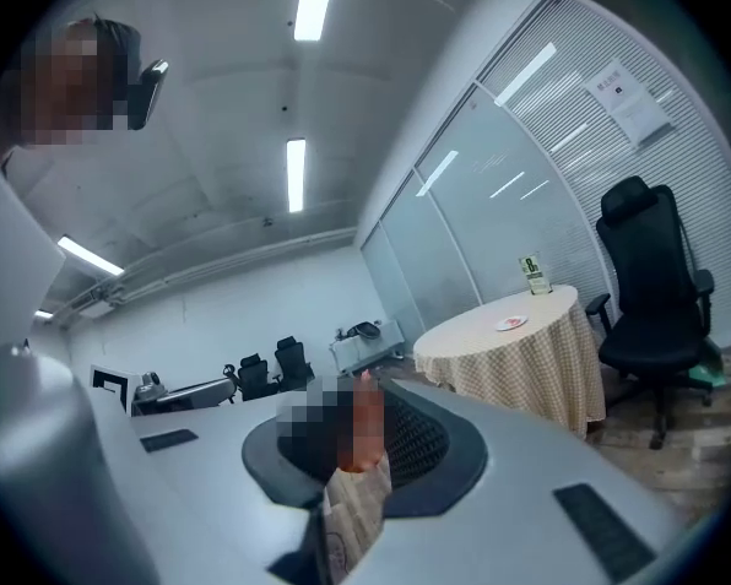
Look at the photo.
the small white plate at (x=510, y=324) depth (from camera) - 0.7 meters
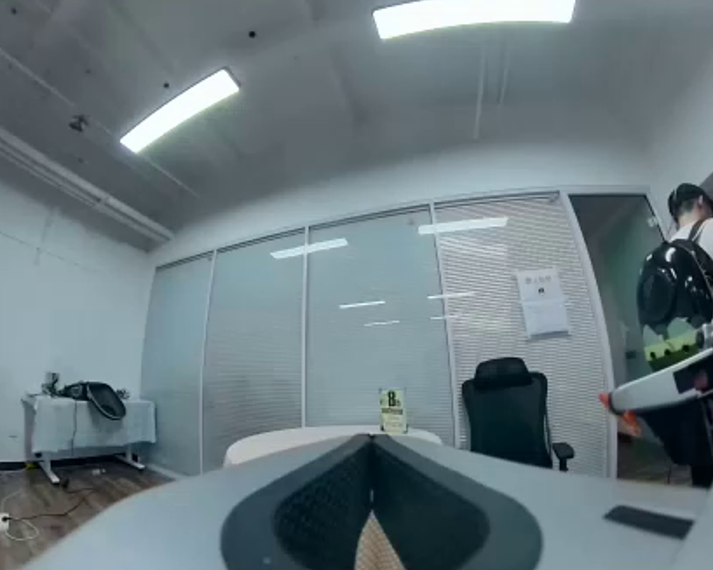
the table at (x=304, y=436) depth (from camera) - 1.3 meters
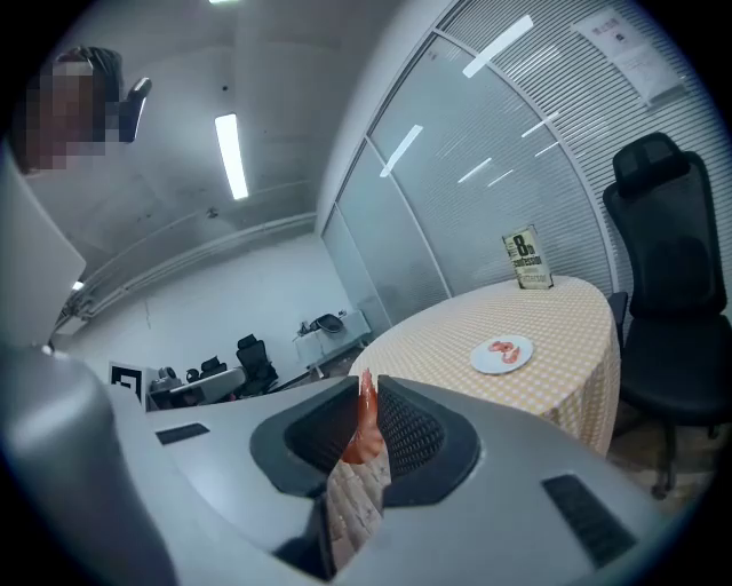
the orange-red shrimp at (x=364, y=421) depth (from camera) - 0.1 meters
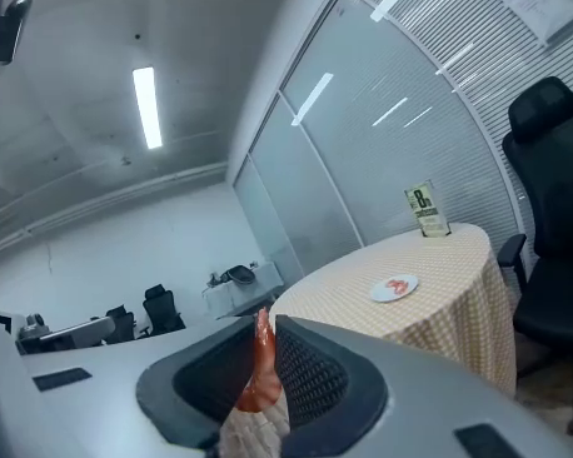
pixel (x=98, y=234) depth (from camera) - 2.4 meters
